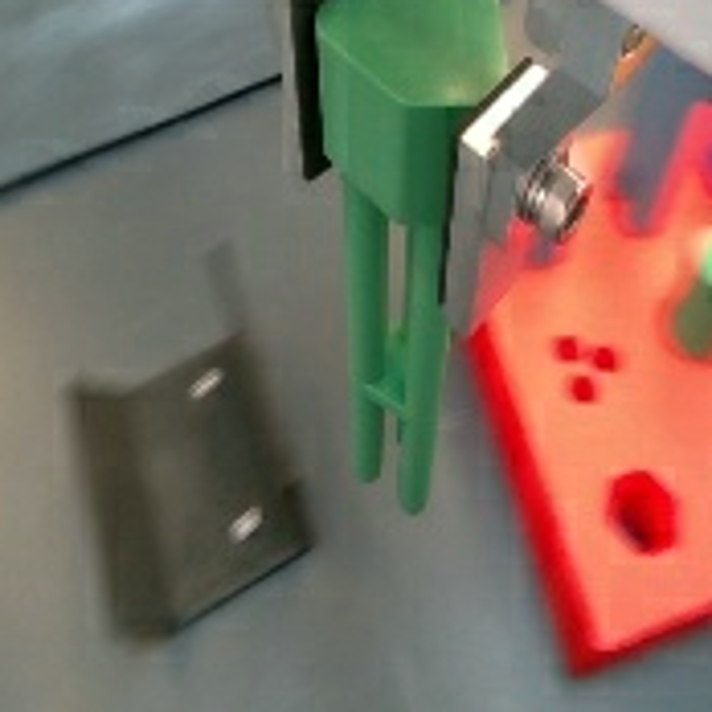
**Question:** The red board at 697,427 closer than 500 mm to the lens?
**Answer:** Yes

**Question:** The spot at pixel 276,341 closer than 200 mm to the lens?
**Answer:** No

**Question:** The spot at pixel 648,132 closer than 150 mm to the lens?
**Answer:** No

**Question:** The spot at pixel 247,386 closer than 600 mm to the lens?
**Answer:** Yes

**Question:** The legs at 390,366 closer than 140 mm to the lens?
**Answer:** No

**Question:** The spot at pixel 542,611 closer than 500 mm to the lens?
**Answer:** Yes

